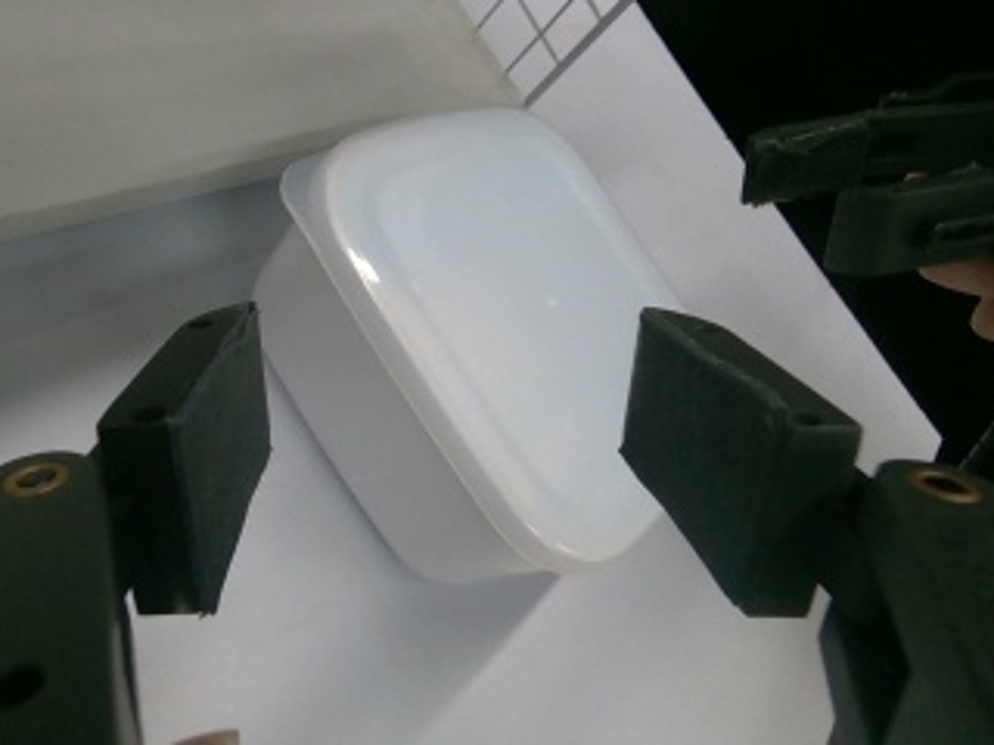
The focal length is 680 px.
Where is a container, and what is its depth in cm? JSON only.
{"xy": [476, 327], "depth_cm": 16.6}
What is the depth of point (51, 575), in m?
0.057
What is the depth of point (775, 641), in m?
0.285
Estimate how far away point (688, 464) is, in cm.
9.1
